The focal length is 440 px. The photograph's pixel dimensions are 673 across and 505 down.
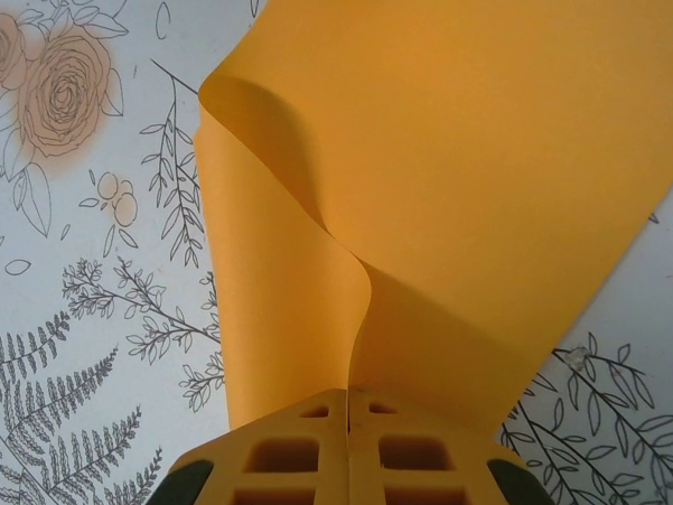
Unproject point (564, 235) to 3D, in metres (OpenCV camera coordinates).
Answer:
(0.042, -0.003, 0.080)

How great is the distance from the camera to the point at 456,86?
0.287 ft

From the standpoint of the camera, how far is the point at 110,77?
0.133 metres

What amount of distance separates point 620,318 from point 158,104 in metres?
0.123

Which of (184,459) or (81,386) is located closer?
(184,459)

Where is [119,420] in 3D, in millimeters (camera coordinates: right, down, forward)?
(-61, 47, 124)

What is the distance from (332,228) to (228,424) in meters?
0.056

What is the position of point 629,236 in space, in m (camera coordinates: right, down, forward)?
(0.052, -0.003, 0.077)

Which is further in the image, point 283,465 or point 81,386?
point 81,386

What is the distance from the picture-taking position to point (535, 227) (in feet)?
0.267

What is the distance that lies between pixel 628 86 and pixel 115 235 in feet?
0.423

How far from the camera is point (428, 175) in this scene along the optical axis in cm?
8.9

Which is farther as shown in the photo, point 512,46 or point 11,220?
point 11,220

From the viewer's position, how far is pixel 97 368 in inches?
5.04

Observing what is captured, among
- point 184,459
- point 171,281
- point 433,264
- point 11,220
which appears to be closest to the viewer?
point 184,459

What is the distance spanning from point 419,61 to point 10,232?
0.464ft

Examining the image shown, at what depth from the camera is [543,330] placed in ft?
0.266

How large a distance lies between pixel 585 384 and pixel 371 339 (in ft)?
0.134

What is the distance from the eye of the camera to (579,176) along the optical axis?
79 millimetres

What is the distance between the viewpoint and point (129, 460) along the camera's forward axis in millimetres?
122

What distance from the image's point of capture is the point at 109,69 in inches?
5.23

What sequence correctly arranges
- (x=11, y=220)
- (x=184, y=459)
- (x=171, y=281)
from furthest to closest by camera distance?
(x=11, y=220) → (x=171, y=281) → (x=184, y=459)

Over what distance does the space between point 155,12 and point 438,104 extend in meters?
0.091
